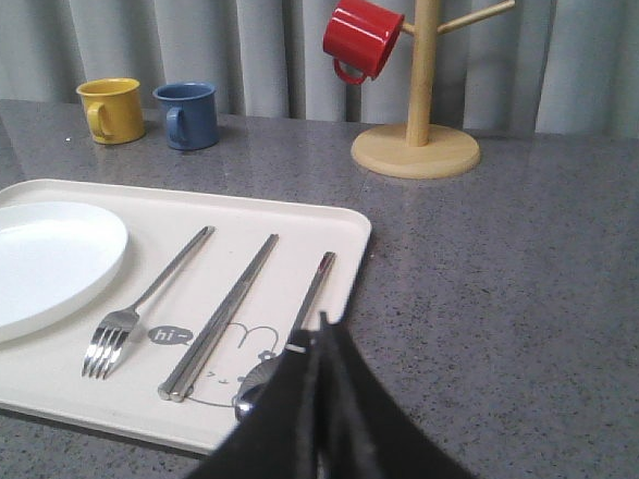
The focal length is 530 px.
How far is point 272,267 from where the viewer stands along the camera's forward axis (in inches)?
17.03

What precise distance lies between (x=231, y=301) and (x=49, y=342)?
0.401ft

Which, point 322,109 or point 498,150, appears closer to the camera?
point 498,150

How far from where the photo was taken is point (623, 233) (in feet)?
1.536

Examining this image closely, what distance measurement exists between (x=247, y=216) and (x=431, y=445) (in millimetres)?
443

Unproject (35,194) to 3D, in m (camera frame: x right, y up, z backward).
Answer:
(-0.291, 0.046, -0.547)

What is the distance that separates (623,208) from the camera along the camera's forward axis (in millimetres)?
507

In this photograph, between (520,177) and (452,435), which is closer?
(452,435)

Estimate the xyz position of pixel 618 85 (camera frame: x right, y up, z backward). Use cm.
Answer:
(35.8, 18.4, -64.6)

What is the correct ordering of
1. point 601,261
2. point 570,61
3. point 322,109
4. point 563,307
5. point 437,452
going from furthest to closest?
1. point 322,109
2. point 570,61
3. point 601,261
4. point 563,307
5. point 437,452

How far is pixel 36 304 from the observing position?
0.393 metres

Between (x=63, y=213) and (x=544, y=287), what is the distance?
0.410 meters

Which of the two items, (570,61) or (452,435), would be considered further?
(570,61)

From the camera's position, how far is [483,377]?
0.329m

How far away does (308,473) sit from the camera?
0.219 ft

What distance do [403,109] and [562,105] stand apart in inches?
7.54

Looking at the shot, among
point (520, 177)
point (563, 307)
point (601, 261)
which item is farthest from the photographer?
point (520, 177)

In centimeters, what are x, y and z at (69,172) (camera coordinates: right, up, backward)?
(-28.2, 7.6, -60.2)

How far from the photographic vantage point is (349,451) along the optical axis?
72mm

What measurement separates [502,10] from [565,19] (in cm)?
13.3

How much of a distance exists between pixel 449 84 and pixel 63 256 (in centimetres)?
51.4

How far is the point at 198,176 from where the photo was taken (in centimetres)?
58.5

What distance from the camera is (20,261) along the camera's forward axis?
0.439 metres
